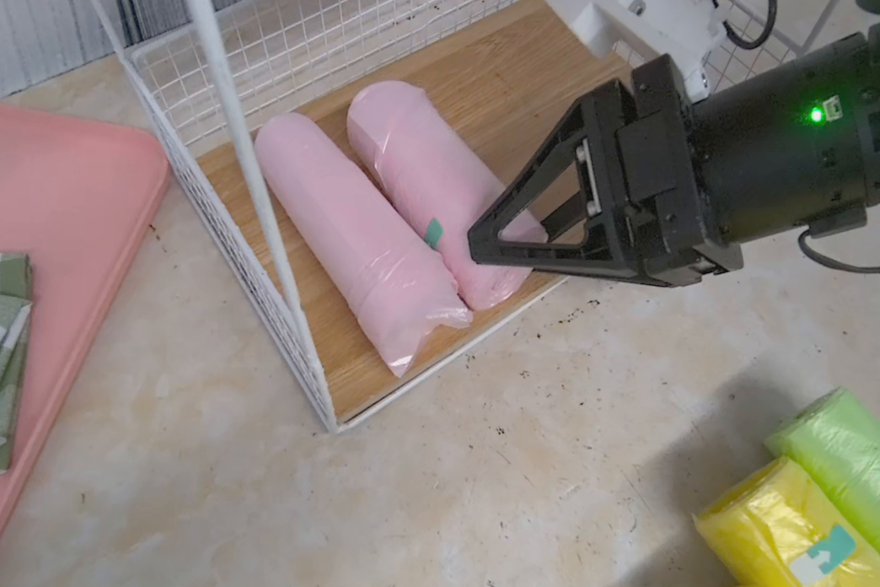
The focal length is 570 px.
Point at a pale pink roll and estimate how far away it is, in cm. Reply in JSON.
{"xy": [394, 282], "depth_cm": 26.0}
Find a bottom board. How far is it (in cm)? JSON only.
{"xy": [512, 67], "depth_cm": 38.1}
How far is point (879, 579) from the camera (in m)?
0.217
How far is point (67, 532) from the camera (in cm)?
26.7
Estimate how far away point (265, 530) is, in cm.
26.7
